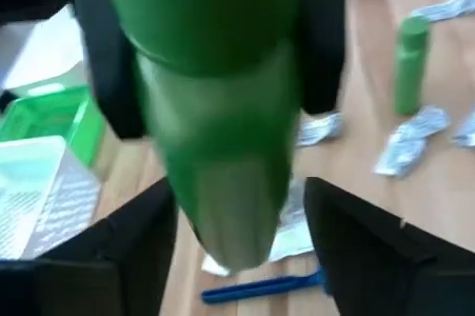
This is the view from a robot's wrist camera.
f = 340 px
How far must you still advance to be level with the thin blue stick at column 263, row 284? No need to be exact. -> Around 13 cm to go.
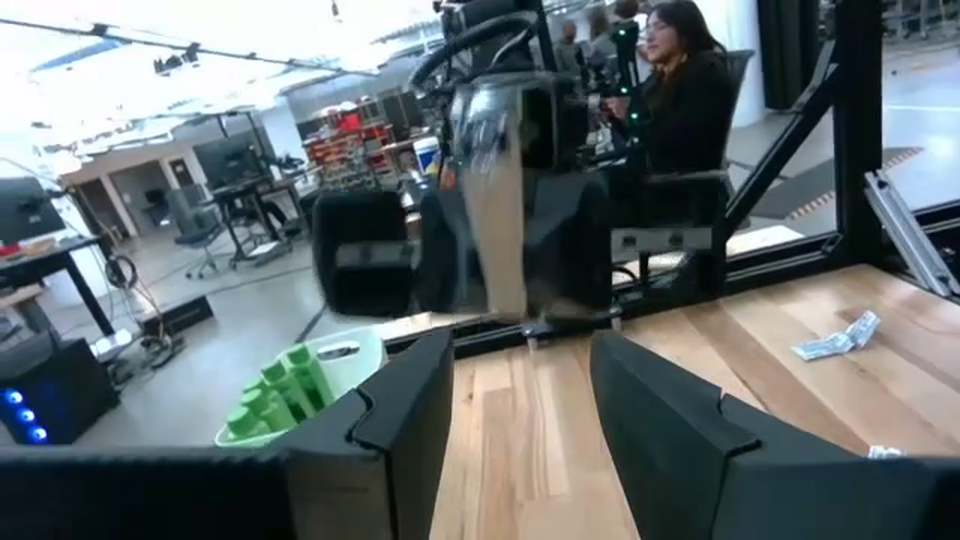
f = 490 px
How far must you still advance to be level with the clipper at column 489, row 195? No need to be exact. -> Around 3 cm to go.
